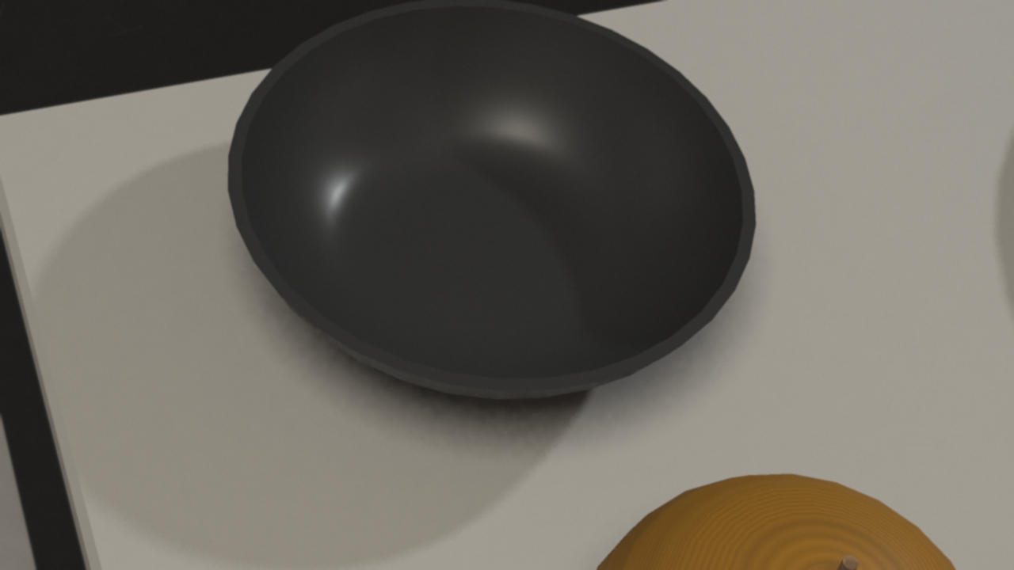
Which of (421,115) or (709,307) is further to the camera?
(421,115)

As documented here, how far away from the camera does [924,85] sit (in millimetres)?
435

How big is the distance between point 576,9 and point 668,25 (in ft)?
0.563

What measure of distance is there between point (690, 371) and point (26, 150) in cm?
16.9

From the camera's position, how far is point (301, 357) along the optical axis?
1.153 ft

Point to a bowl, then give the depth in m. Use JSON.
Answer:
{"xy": [491, 197], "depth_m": 0.384}

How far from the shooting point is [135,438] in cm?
33.3

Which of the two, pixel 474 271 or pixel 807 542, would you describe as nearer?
pixel 807 542

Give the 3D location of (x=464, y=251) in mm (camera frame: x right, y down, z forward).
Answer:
(-10, -8, 372)

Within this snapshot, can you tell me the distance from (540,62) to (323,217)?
69mm

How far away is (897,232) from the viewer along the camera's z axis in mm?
398

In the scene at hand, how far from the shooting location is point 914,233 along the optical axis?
0.399 m

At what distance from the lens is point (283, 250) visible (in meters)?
0.348

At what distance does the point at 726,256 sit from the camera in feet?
1.145

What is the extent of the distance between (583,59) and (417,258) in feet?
0.220

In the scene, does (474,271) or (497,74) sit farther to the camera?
(497,74)

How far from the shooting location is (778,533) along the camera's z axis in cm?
25.8

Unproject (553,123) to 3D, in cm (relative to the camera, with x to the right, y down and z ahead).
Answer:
(1.2, -4.1, 39.3)
